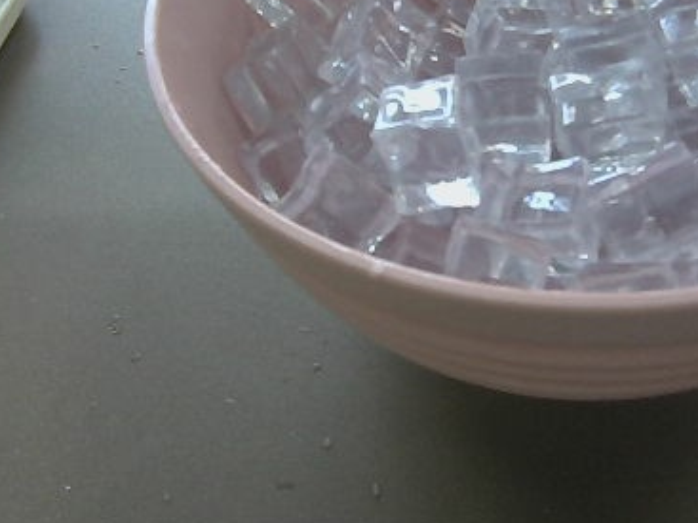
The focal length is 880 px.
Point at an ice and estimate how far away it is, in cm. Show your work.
Location: (425, 141)
Endpoints: (380, 155), (473, 139)
Span in the image = √((473 - 380)² + (155 - 139)²) = 94 px
Real span ≈ 2.2 cm
Distance = focal length × real span / span in the image = 880 × 2.2 / 94 = 20.6 cm
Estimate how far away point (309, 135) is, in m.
0.22
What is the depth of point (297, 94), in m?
0.23
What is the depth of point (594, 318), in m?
0.14
